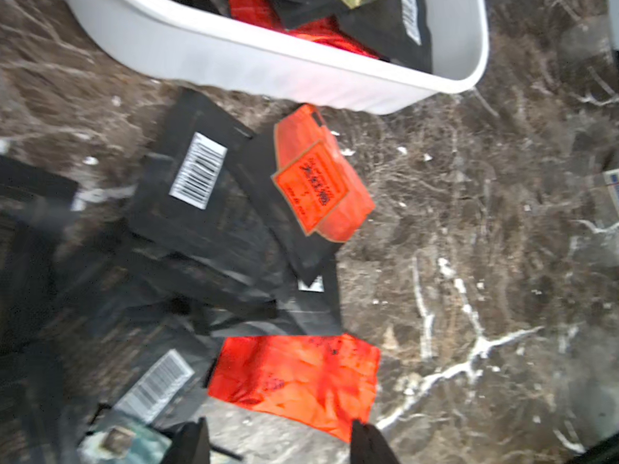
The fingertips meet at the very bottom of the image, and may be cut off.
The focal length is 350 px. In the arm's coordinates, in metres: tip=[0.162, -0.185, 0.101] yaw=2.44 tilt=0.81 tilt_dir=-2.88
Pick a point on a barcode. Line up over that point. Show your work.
Barcode: pixel (197, 172)
Going straight down, the gripper lands at: (193, 379)
Gap right in the picture ≈ -0.007 m
Gap up in the picture ≈ 0.092 m
Picture right, in the arm's axes = (cos(yaw), sin(yaw)) = (cos(2.44), sin(2.44)) = (-0.764, 0.645)
Picture up, in the arm's axes = (-sin(yaw), cos(yaw)) = (-0.645, -0.764)
Move = gap right × picture right + gap up × picture up = -0.007 × (-0.764, 0.645) + 0.092 × (-0.645, -0.764) = (-0.054, -0.075) m
Target = tip + move = (0.162, -0.185) + (-0.054, -0.075) = (0.108, -0.260) m
Distance to move = √((-0.054)² + (-0.075)²) = 0.092 m
Lined up before the move (within 0.02 m)? 0.092 ≥ 0.02, so no
